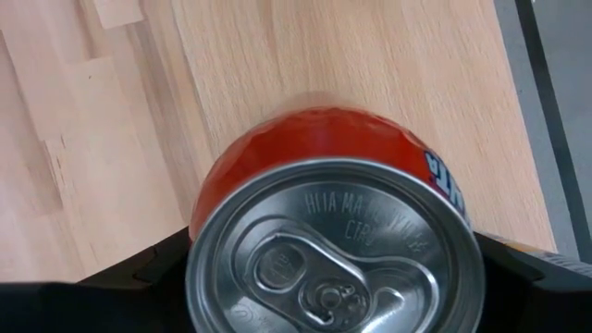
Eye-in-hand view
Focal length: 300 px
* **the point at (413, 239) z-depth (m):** 0.066
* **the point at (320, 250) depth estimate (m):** 0.066
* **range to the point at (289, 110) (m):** 0.178
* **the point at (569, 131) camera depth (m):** 1.285
